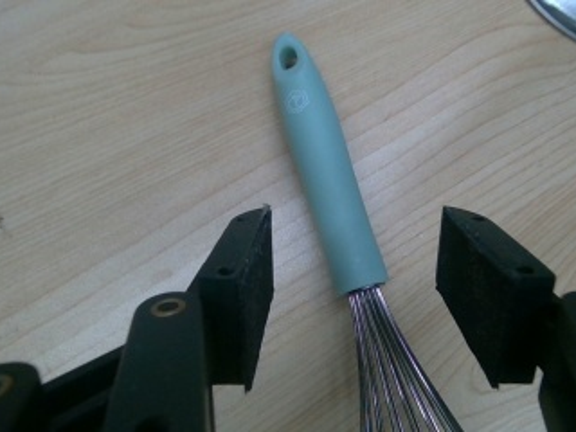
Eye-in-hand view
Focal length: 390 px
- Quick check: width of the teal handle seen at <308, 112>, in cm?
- About 2.2 centimetres
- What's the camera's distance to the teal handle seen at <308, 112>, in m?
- About 0.165 metres
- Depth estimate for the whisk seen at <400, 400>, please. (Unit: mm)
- About 143 millimetres
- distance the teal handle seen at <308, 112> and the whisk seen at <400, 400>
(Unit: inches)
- About 4.7 inches
